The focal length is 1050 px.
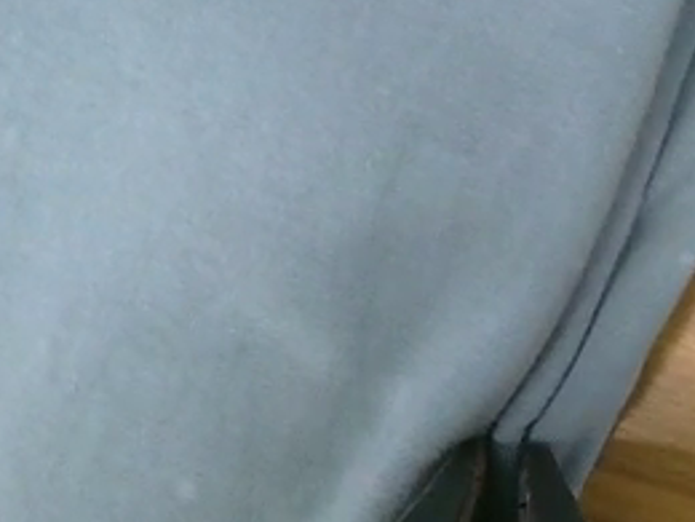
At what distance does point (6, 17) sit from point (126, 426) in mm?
70

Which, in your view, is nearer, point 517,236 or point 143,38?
point 517,236

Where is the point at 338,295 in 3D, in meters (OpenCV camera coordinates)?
(-0.001, 0.005, 0.157)

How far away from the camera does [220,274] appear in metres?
0.165

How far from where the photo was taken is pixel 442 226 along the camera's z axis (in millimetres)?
149

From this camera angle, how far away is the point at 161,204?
17.1 centimetres

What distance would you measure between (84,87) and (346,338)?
0.199ft

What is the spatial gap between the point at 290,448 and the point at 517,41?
2.72 inches

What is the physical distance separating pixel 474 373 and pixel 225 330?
0.133ft

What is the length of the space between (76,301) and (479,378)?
0.069 meters

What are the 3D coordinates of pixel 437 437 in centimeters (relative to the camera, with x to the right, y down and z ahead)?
(1.3, 2.5, 14.9)

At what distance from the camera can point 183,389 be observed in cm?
16.9

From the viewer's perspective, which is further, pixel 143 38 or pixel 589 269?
pixel 143 38

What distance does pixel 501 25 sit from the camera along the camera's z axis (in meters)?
0.145

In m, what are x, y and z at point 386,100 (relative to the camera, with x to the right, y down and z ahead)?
(0.006, -0.023, 0.153)

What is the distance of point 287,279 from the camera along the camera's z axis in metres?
0.160

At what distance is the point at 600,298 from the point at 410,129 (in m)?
0.036

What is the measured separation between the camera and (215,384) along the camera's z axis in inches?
6.56

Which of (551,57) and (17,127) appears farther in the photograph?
(17,127)

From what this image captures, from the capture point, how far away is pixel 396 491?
0.495ft

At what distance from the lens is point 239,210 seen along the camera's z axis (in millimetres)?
164
